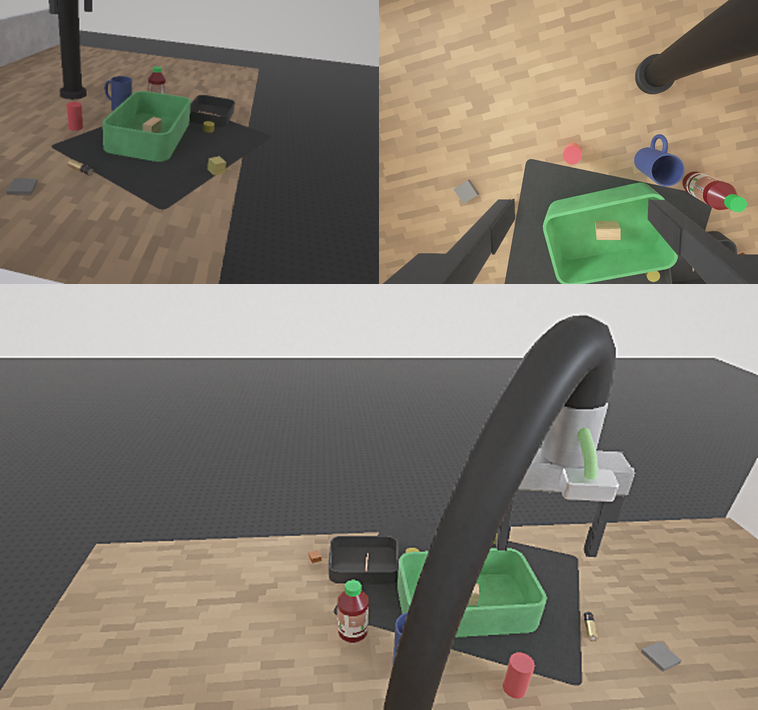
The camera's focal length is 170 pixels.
Query: Range to the tile located at (466, 191)? Give it in centimeters. A rough figure will do.
Result: 47
Query: Give the depth of the bottle located at (714, 191) relative to the camera. Give it in centimeters. A rough figure will do.
Result: 36
Query: From the camera, how far is the bin located at (605, 256)? Give it in centimeters. A rough figure will do.
Result: 47
Query: Depth of pixel (636, 139) from the viewer? Give it in centimeters. A rough figure will do.
Result: 45
